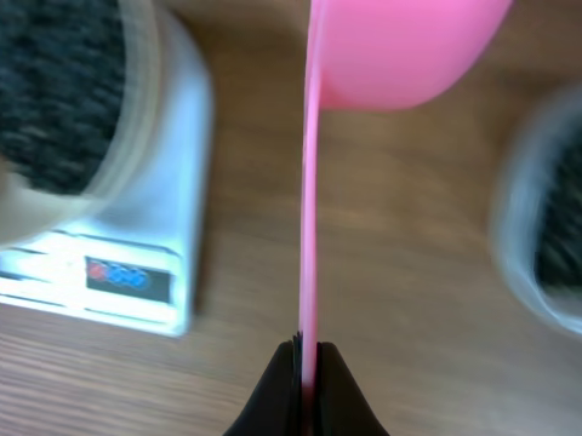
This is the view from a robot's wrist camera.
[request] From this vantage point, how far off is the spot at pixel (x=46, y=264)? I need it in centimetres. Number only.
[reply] 27.2
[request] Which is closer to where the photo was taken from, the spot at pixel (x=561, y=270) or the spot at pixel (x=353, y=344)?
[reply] spot at pixel (x=561, y=270)
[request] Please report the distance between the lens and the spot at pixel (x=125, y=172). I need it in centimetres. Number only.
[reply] 18.0
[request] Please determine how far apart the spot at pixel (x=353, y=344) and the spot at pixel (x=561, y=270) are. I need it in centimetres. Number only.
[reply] 13.5
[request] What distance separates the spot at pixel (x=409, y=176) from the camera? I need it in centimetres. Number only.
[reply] 24.9
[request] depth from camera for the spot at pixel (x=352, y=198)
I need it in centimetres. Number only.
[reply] 25.6
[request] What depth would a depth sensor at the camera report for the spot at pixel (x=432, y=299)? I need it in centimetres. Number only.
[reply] 25.6
